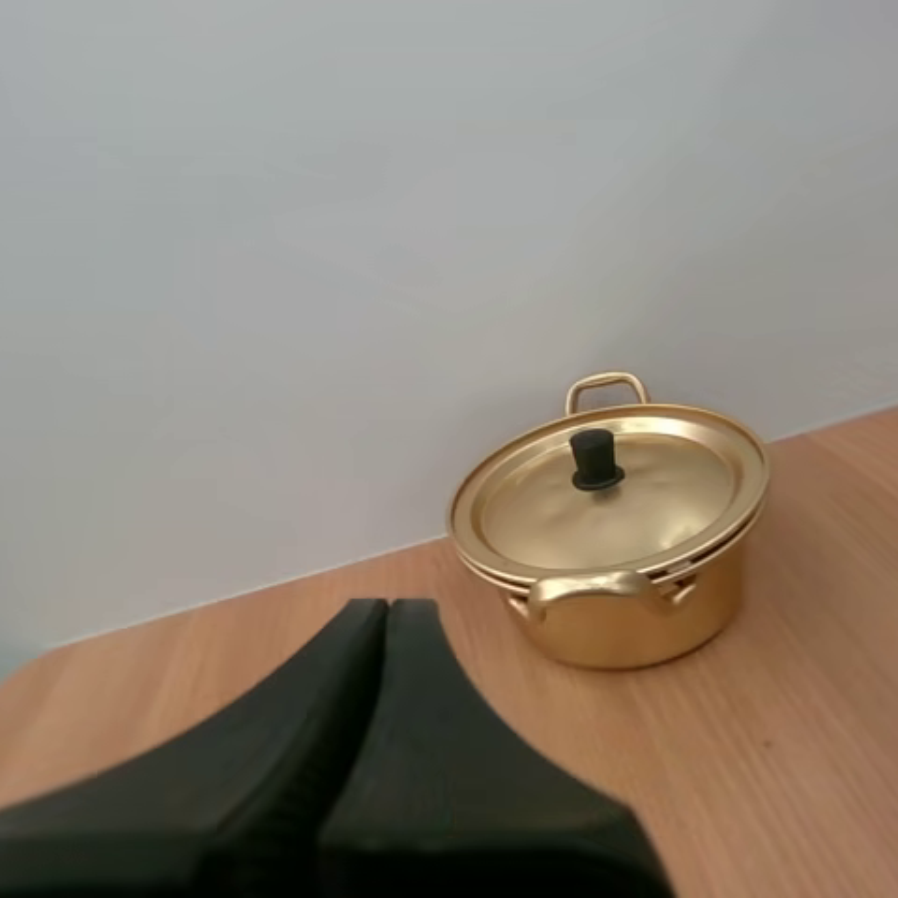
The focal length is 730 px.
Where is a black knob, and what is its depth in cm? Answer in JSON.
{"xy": [592, 444], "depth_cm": 37.5}
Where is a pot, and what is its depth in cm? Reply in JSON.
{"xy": [608, 522], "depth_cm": 35.2}
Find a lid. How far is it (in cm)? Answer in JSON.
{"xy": [629, 487], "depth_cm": 37.2}
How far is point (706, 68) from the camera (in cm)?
40.7
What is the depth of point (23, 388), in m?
0.45
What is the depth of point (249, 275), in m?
0.43
